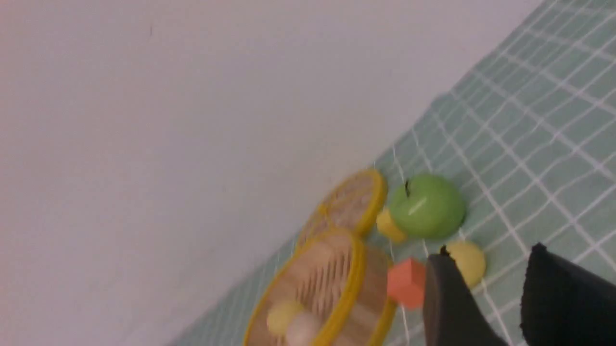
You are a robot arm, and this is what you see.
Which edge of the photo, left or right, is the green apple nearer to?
Right
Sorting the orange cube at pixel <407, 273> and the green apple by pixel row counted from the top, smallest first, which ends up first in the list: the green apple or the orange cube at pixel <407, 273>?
The green apple
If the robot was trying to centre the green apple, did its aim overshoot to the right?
No
